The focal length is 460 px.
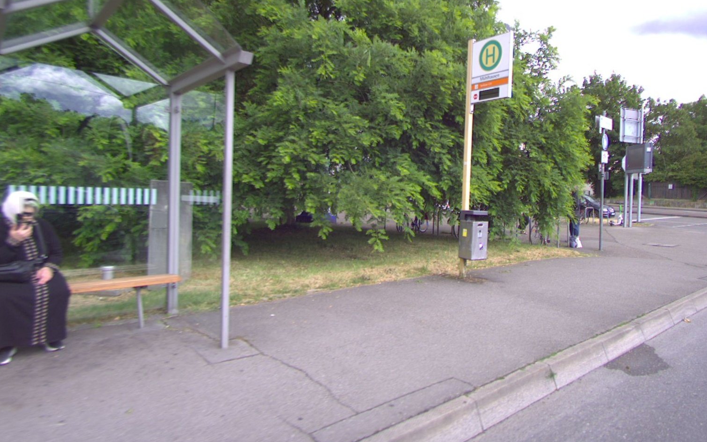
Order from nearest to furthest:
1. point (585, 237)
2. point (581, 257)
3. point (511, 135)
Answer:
point (581, 257) → point (511, 135) → point (585, 237)

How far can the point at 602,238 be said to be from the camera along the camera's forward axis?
1485cm

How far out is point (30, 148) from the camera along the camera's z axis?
23.6 feet

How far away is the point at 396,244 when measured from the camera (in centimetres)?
1047

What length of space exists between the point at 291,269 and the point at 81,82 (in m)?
4.76

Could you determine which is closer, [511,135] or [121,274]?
[121,274]

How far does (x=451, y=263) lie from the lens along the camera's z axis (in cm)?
797

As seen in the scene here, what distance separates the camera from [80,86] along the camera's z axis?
25.3ft

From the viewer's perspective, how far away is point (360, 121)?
7.40 meters

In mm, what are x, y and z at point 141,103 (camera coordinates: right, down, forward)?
(-3786, -2038, 8508)

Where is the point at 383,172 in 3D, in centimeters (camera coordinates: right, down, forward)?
(53, -80, 785)

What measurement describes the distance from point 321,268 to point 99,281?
301cm

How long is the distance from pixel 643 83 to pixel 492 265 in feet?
189

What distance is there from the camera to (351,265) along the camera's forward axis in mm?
7543

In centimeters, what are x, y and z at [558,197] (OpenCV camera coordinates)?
(505, -56, 1109)

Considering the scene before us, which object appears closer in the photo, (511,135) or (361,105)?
(361,105)

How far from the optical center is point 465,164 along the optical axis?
840 centimetres

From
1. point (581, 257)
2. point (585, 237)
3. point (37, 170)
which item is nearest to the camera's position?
point (37, 170)

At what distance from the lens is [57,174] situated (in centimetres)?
667

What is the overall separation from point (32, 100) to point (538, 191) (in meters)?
9.68

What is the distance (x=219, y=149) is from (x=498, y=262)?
527 cm

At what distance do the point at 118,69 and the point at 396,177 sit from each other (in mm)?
4592

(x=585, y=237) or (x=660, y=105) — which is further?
(x=660, y=105)
